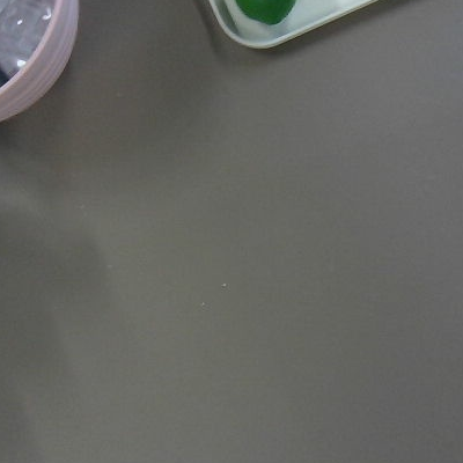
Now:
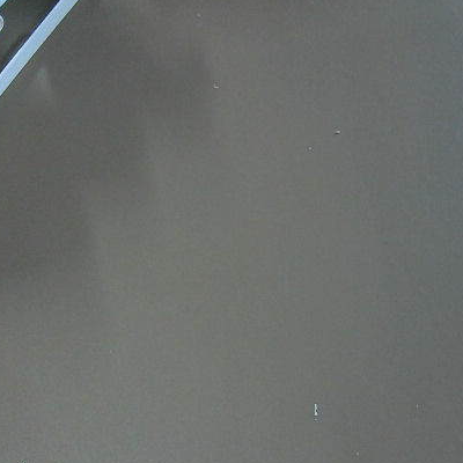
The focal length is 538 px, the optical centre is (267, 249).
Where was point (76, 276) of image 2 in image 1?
[18, 457]
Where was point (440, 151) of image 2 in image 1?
[316, 284]
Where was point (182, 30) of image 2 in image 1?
[70, 222]
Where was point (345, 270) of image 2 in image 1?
[254, 407]
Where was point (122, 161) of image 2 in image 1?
[39, 347]
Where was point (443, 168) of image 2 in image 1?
[322, 299]
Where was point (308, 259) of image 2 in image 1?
[219, 404]
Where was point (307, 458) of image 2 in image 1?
out of view
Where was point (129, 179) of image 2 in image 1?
[48, 363]
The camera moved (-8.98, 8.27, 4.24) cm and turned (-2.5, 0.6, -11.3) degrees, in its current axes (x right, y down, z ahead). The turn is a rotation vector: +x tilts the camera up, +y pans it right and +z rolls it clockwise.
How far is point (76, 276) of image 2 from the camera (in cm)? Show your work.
Match in image 1: (18, 457)
Lens distortion: small
With the camera's turn undone = (18, 457) rotated by (2.5, -0.6, 11.3) degrees = (-19, 379)
Disparity in y = 379 - 276 = 103 px
Pixels from centre = 379 - 249 = 130 px
Depth = (focal length * move down - pixels from centre * move ahead) / disparity = (538 * 8.27 - 130 * 4.24) / 103 = (4449.26 - 551.2) / 103 = 3898.06 / 103 = 37.8 cm
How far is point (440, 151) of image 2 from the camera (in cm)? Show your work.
Match in image 1: (316, 284)
Lens distortion: small
With the camera's turn undone = (316, 284) rotated by (2.5, -0.6, 11.3) degrees = (305, 269)
Disparity in x = 305 - 440 = -135 px
Pixels from centre = 305 - 267 = 38 px
Depth = (focal length * move right - pixels from centre * move ahead) / disparity = (538 * (-8.98) - 38 * 4.24) / (-135) = (-4831.24 - 161.12) / (-135) = -4992.36 / (-135) = 37.0 cm
